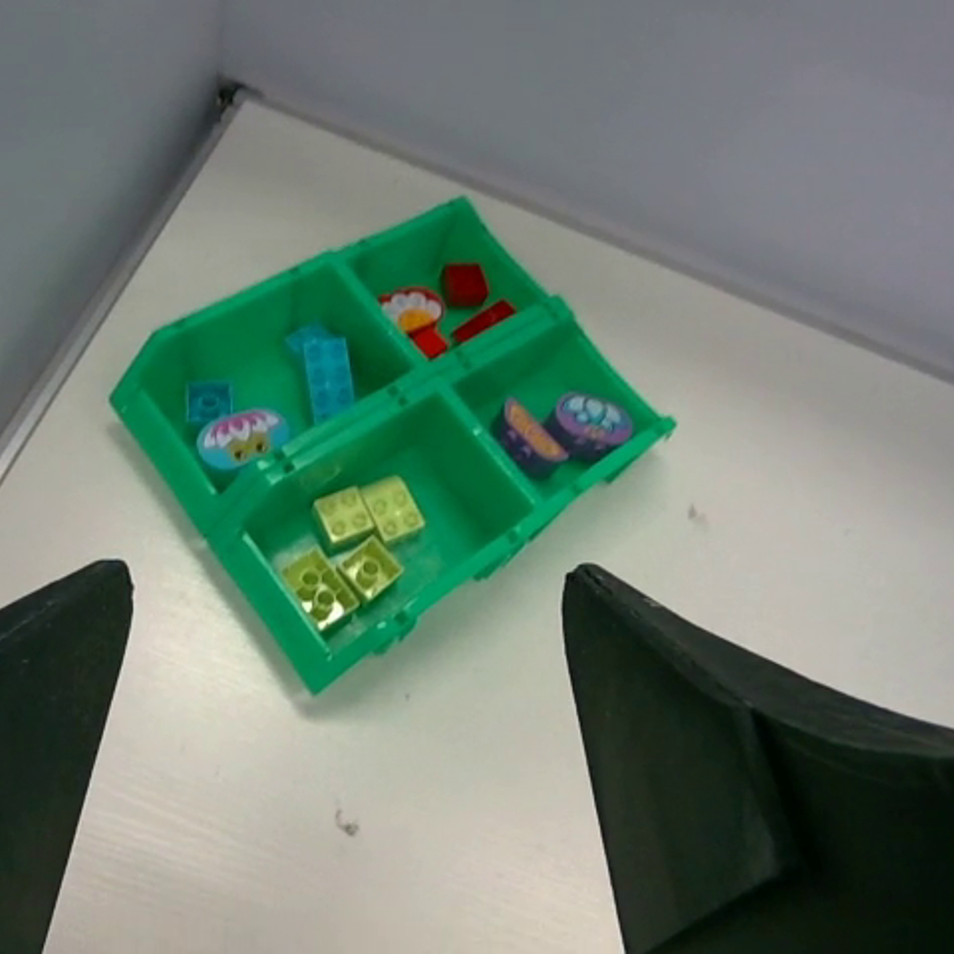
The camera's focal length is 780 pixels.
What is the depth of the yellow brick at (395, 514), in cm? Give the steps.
True size ≈ 4.1 cm
Edge pixels: (382, 482), (405, 537)
Size in the image = √((405 − 382)² + (537 − 482)²) = 60 px
Distance from the camera = focal length × true size / size in the image = 780 × 4.1 / 60 = 53.3 cm
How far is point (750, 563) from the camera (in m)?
0.596
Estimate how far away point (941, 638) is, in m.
0.600
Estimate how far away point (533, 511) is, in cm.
47.7
